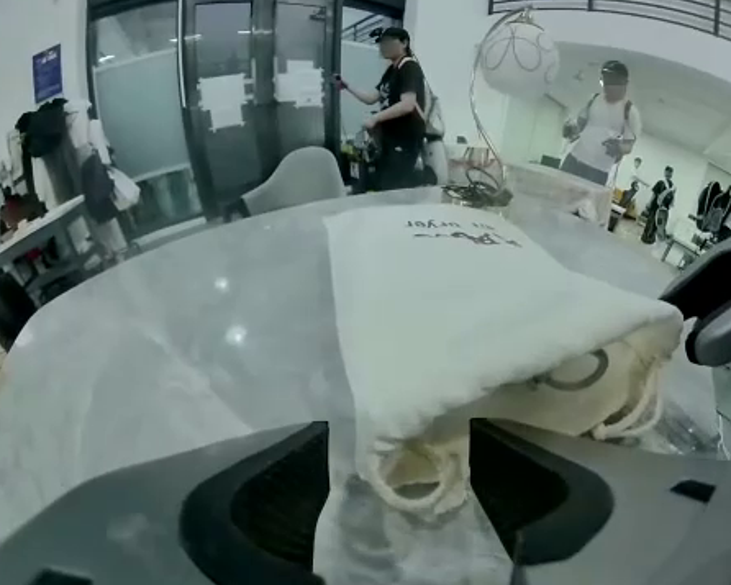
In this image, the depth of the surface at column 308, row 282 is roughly 26.9 centimetres.
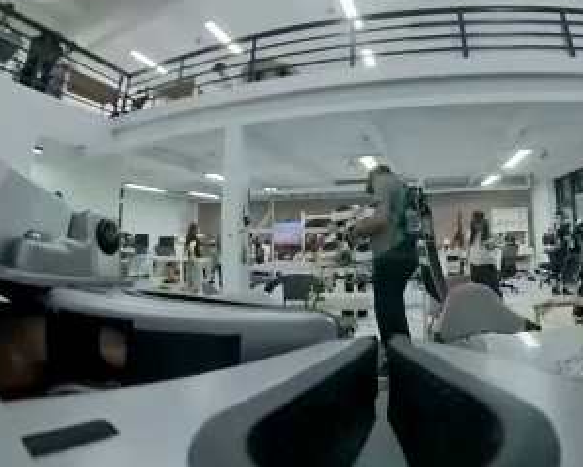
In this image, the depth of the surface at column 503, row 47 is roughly 221.9 centimetres.
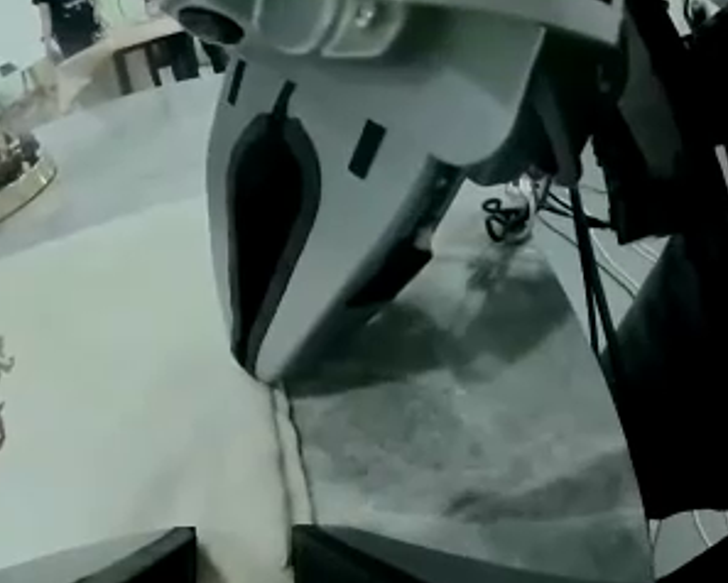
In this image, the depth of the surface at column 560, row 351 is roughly 16.2 centimetres.
